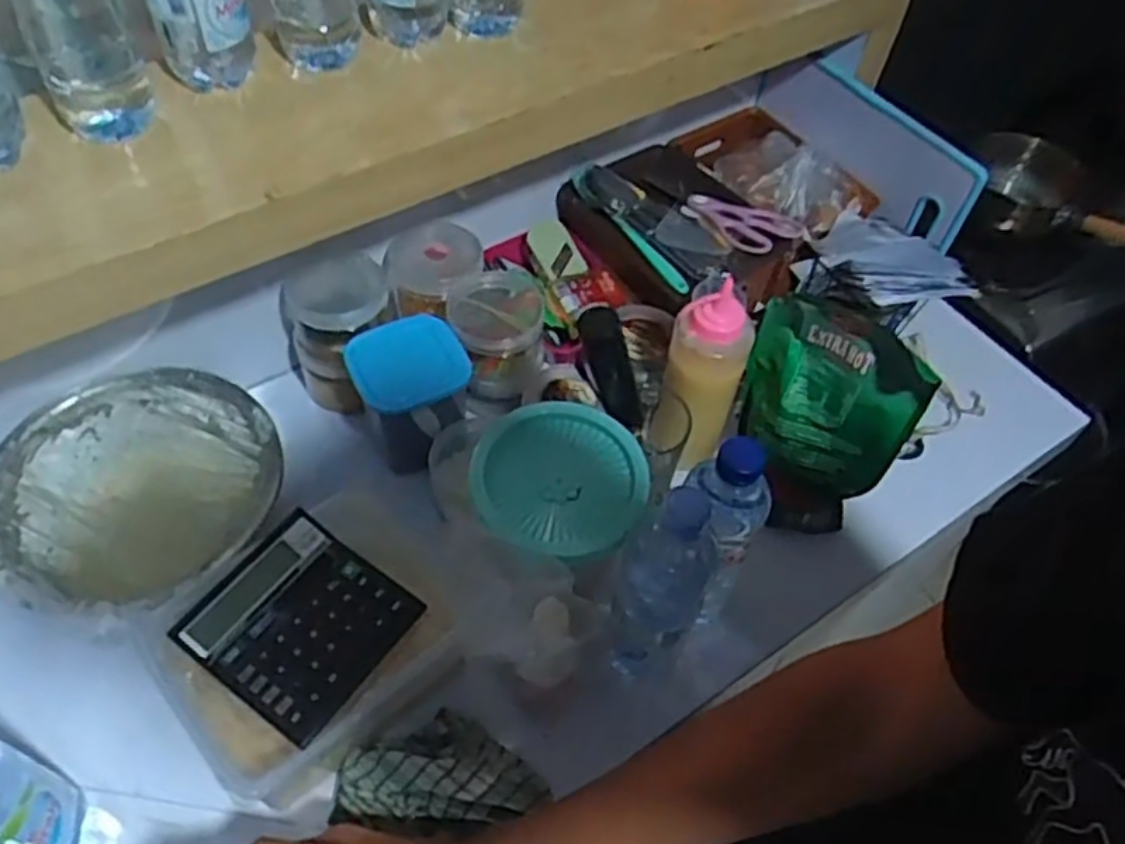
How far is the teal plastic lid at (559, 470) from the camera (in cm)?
65.1
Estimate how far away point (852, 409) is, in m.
0.692
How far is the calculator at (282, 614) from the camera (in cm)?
61.4
